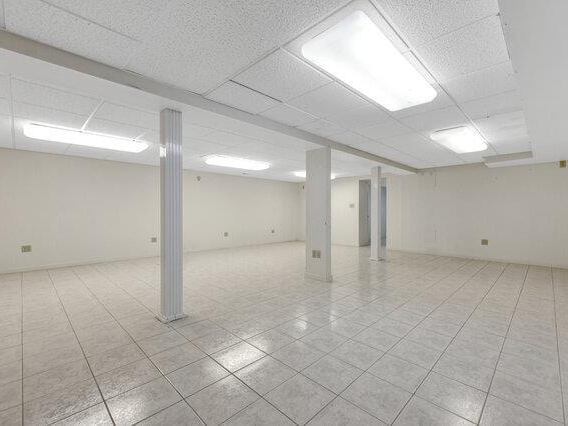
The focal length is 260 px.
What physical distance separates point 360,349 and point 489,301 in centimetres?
252

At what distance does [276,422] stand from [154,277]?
4352 millimetres

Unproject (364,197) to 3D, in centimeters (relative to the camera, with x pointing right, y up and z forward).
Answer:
(306, 59, 971)

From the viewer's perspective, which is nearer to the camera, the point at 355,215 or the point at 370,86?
the point at 370,86

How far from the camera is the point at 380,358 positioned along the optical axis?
7.33ft

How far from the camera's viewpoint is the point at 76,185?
6318 mm

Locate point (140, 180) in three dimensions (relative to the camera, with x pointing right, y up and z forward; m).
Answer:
(-3.85, 0.88, 7.29)

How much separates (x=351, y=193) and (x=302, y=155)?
15.1 feet

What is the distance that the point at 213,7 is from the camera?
1.65 m

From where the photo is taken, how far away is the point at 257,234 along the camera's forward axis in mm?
10043

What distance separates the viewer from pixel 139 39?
1.99 m

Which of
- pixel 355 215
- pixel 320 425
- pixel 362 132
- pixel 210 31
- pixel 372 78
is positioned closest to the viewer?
pixel 320 425

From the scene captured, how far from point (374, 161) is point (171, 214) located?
15.1 ft

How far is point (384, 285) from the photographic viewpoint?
14.5 feet

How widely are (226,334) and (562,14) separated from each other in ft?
11.5

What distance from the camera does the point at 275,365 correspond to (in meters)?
2.18

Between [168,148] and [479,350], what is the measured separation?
380 cm

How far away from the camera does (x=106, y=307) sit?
362 cm

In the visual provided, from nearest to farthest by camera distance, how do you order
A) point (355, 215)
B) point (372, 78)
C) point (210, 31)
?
point (210, 31), point (372, 78), point (355, 215)

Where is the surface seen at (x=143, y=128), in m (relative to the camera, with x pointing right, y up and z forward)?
(-2.11, 1.28, 4.08)

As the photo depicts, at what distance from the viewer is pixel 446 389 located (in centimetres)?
182

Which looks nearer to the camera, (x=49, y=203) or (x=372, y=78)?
(x=372, y=78)

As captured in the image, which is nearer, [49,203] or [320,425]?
[320,425]
